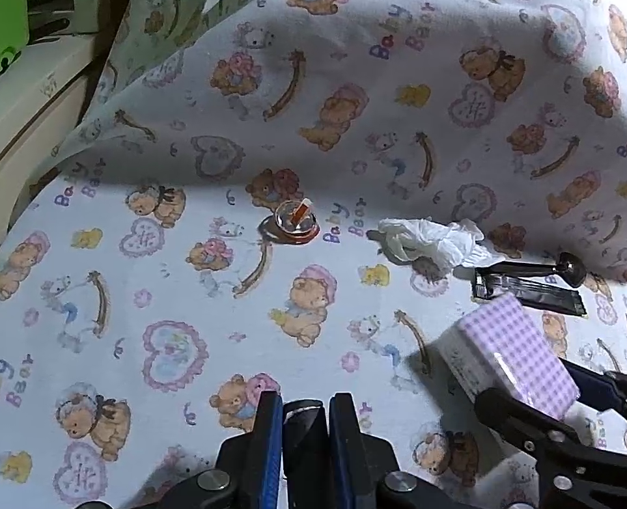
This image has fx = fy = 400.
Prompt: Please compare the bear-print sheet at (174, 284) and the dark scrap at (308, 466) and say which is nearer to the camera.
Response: The dark scrap.

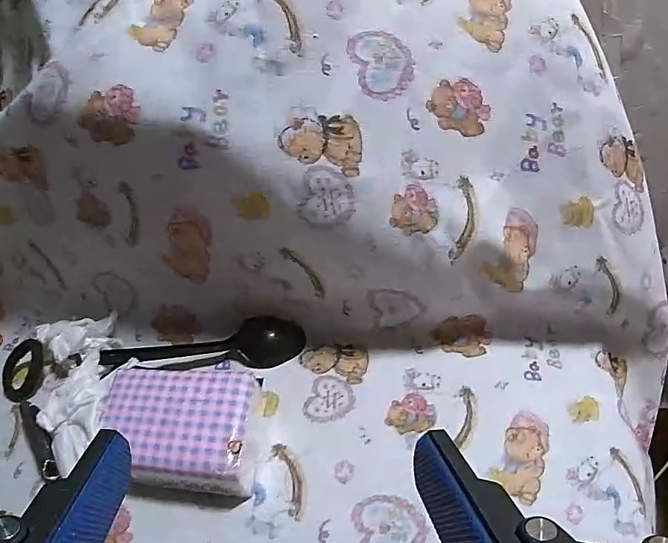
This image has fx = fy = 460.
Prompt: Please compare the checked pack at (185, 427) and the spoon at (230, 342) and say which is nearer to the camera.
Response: The checked pack.

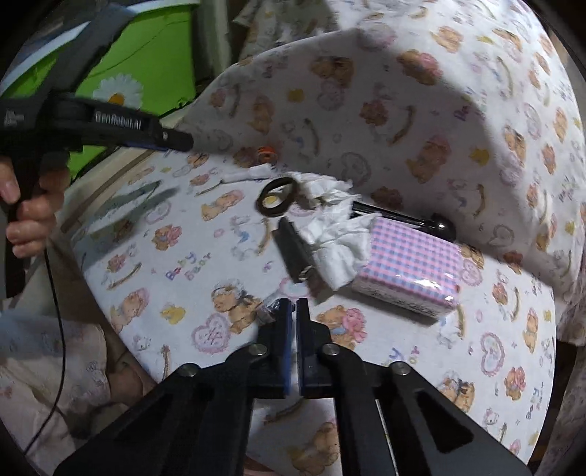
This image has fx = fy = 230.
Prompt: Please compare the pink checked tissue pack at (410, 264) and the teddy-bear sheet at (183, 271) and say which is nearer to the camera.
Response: The pink checked tissue pack.

